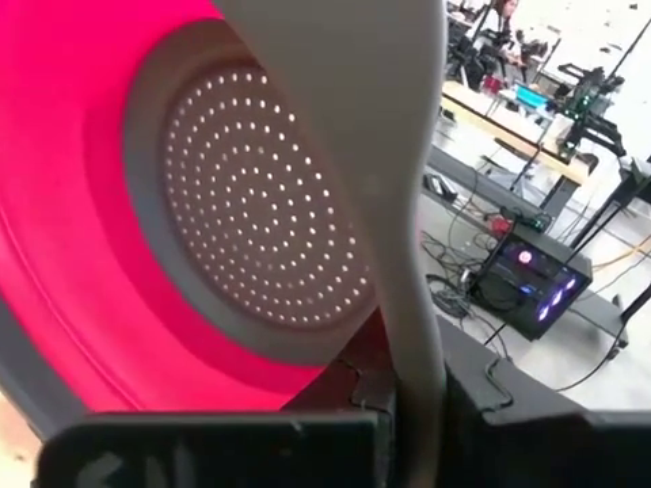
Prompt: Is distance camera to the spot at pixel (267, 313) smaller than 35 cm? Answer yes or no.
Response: yes

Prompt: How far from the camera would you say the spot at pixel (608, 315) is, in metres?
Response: 2.641 m

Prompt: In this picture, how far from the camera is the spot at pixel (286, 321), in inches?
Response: 6.3 in

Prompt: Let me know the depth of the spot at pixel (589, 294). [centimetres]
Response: 275.5 cm

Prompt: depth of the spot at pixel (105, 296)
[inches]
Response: 7.1 in

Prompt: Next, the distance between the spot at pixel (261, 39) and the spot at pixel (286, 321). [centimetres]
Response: 11.7 cm

